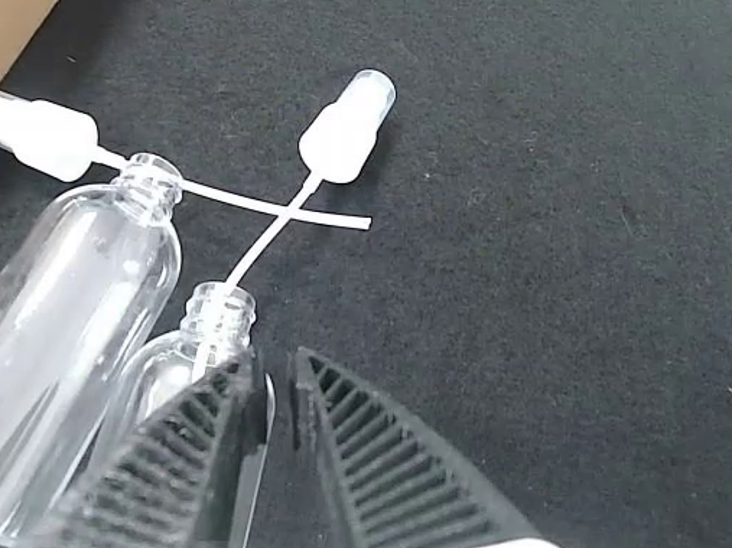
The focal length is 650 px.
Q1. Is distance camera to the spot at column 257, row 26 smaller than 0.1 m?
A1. No.

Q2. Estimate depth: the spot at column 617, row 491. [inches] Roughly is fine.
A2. 8 in.

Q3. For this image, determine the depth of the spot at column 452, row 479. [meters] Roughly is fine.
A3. 0.10 m.

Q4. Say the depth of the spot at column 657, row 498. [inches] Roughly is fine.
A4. 8 in.

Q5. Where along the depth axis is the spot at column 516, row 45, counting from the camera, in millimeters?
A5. 282 mm.

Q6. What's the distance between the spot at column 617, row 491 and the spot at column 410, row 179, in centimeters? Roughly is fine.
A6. 12 cm.

